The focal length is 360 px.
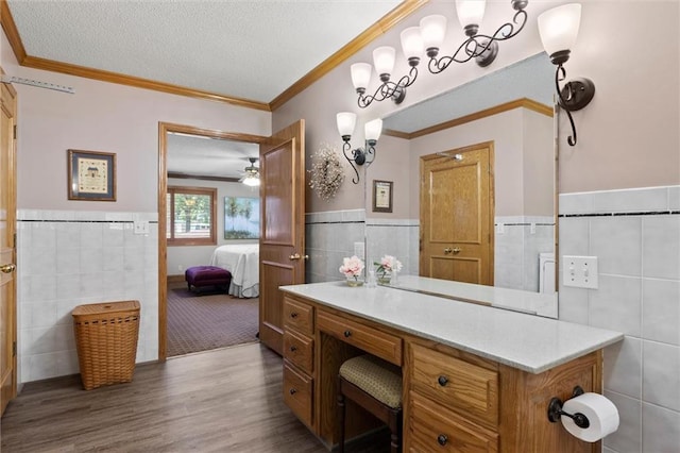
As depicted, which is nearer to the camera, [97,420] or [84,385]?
[97,420]

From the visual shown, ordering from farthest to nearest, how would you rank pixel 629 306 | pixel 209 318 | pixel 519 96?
pixel 209 318
pixel 519 96
pixel 629 306

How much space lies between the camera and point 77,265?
3.01 metres

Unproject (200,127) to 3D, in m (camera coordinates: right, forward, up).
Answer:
(-1.36, 3.55, 0.97)

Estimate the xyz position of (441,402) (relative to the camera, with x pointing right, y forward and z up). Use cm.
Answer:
(35, 127, -61)

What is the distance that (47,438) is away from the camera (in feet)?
6.87

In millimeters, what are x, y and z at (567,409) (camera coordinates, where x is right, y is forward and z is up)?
(688, 1100, -553)

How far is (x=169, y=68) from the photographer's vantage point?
3.02 metres

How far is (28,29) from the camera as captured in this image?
245cm

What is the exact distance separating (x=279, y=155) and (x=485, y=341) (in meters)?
2.62

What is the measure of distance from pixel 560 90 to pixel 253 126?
3.05 meters

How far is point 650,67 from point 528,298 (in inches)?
36.8

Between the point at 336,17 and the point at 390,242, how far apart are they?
146 centimetres

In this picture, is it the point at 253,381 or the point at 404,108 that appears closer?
the point at 404,108

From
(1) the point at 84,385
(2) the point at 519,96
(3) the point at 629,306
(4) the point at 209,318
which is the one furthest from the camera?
(4) the point at 209,318

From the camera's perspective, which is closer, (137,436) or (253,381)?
(137,436)

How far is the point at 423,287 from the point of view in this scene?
2.04 metres

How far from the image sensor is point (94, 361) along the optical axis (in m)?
2.73

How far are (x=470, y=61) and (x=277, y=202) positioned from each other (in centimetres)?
208

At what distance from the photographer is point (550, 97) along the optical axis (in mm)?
1459

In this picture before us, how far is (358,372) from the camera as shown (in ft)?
5.76

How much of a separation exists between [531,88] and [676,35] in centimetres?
47

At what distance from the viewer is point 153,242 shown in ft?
10.9
